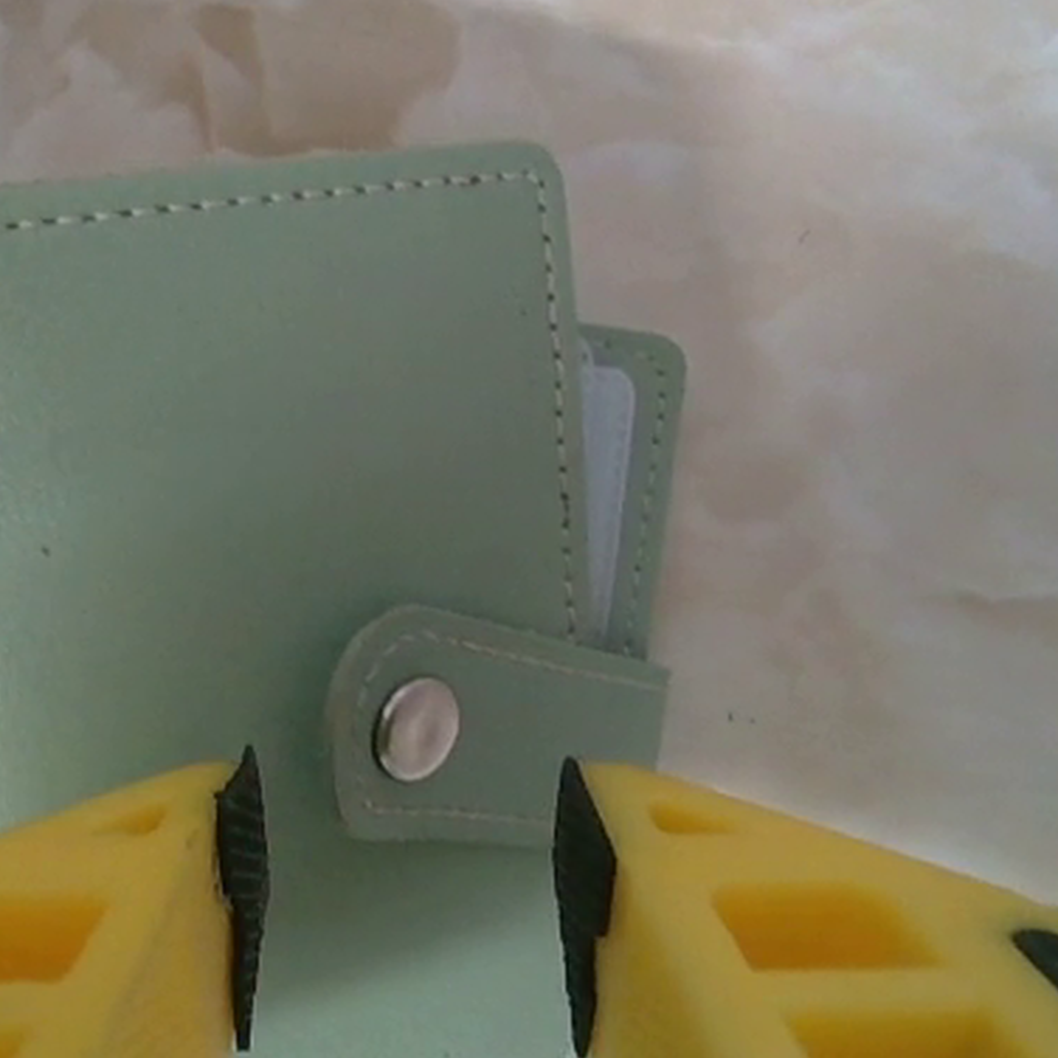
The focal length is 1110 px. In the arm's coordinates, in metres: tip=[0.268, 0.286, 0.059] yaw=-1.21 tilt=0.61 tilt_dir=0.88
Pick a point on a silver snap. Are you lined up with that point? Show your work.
Silver snap: pixel (417, 727)
Where the gripper would land if it went straight down: (445, 787)
Error right in the image ≈ -0.002 m
Error up in the image ≈ 0.005 m
Image right, in the arm's axes = (cos(yaw), sin(yaw)) = (cos(-1.21), sin(-1.21)) = (0.353, -0.936)
Image up, in the arm's axes = (-sin(yaw), cos(yaw)) = (0.936, 0.353)
Move = error right × image right + error up × image up = -0.002 × (0.353, -0.936) + 0.005 × (0.936, 0.353) = (0.004, 0.004) m
Goal = tip + move = (0.268, 0.286) + (0.004, 0.004) = (0.272, 0.290) m
Distance to move = √(0.004² + 0.004²) = 0.006 m
Lined up (within 0.02 m)? 0.006 < 0.02, so yes
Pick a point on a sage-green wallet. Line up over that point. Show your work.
Sage-green wallet: pixel (206, 448)
Where the gripper would land if it went straight down: (445, 787)
Error right in the image ≈ -0.017 m
Error up in the image ≈ 0.031 m
Image right, in the arm's axes = (cos(yaw), sin(yaw)) = (cos(-1.21), sin(-1.21)) = (0.353, -0.936)
Image up, in the arm's axes = (-sin(yaw), cos(yaw)) = (0.936, 0.353)
Move = error right × image right + error up × image up = -0.017 × (0.353, -0.936) + 0.031 × (0.936, 0.353) = (0.023, 0.027) m
Goal = tip + move = (0.268, 0.286) + (0.023, 0.027) = (0.291, 0.313) m
Distance to move = √(0.023² + 0.027²) = 0.035 m
Lined up already (within 0.02 m)? 0.035 ≥ 0.02, so no
